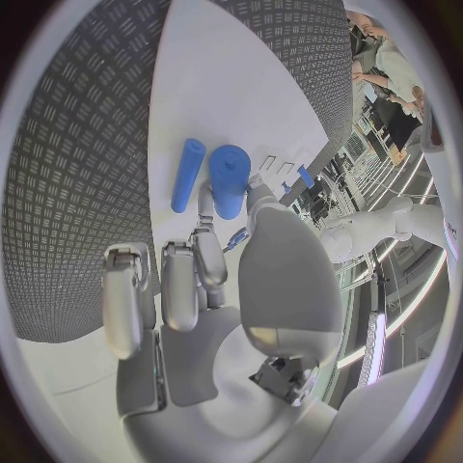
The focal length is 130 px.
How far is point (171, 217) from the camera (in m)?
0.127
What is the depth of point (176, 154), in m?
0.078
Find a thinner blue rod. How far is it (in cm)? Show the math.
Pixel: (187, 174)
Edge pixels: (178, 213), (197, 140)
Size in pixels = √((197 - 178)² + (213 - 140)²) = 75 px
Physical size ≈ 4.9 cm
Distance from the camera = focal length · physical size / size in pixels = 130 · 4.9 / 75 = 8.5 cm
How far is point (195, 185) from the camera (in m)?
0.114
